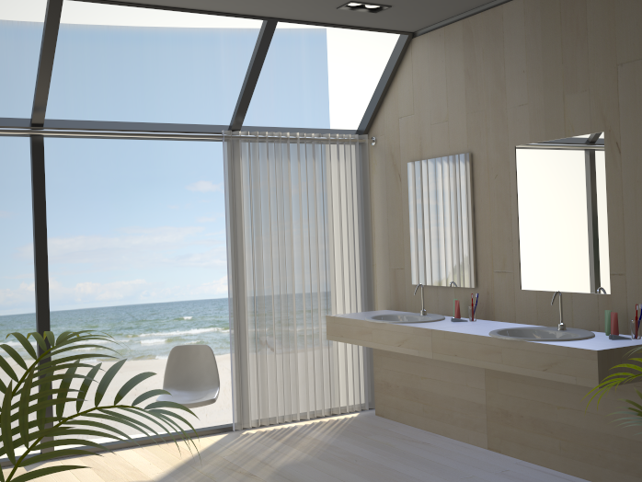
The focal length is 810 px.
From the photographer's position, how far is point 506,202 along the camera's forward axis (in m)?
5.05

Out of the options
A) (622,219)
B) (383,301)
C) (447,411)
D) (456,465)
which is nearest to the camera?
(622,219)

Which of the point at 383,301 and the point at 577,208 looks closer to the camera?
the point at 577,208

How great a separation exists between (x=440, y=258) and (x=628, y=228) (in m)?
1.51

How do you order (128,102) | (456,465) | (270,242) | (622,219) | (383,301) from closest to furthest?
(622,219) → (456,465) → (270,242) → (383,301) → (128,102)

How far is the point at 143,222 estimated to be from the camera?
51.0ft

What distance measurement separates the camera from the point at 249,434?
18.4ft

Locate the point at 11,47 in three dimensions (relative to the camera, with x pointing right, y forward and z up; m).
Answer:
(-5.70, 14.67, 3.57)

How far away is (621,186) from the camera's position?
14.2 feet

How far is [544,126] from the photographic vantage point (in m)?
4.76

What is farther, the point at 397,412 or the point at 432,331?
the point at 397,412

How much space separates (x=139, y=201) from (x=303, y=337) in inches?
406

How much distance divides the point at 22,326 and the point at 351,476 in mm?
11613

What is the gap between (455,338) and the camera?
15.4ft

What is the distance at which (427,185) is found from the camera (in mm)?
5663

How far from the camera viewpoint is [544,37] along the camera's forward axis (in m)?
4.74

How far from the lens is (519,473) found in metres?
4.58

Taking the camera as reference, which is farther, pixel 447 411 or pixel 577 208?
pixel 447 411

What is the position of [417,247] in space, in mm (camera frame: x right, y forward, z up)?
(674, 5785, -48)

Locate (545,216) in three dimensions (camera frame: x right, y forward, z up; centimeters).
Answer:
(130, 478, 14)

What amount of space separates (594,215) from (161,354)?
12.3 m

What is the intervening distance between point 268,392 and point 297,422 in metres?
0.36

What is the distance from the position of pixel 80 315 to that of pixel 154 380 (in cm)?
189
